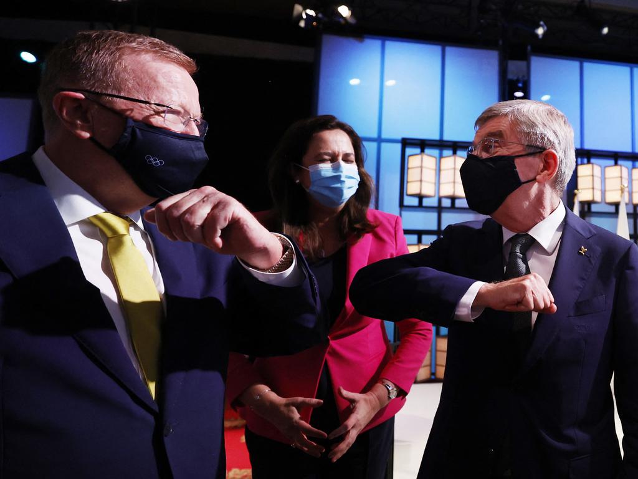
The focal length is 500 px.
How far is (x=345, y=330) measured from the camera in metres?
1.55

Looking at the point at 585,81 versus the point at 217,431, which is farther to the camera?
the point at 585,81

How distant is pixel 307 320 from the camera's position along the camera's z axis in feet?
3.32

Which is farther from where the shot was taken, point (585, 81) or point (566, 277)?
point (585, 81)

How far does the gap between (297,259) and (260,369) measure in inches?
26.4

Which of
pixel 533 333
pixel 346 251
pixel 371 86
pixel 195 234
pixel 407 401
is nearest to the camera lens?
pixel 195 234

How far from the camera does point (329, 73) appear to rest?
5.48 m

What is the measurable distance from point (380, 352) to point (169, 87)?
1059mm

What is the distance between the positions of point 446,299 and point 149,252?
678 millimetres

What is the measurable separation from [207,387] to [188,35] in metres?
6.24

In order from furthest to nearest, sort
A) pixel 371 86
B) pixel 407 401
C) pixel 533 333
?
pixel 371 86
pixel 407 401
pixel 533 333

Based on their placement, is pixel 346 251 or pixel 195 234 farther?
pixel 346 251

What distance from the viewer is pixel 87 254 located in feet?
2.84

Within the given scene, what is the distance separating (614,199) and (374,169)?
9.43 feet

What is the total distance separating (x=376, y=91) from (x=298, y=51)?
1.60m

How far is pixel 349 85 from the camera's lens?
18.1 ft

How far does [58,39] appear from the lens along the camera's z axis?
586 cm

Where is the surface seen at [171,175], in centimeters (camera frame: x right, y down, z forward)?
(-29, -13, 97)

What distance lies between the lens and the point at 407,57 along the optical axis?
5.64 metres

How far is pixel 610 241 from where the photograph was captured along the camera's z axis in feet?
4.07

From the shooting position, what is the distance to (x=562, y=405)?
1127 mm

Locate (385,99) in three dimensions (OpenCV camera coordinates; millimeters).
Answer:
(748, -1577, 5594)

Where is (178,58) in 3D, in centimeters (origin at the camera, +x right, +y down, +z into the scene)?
(-28, -37, 100)
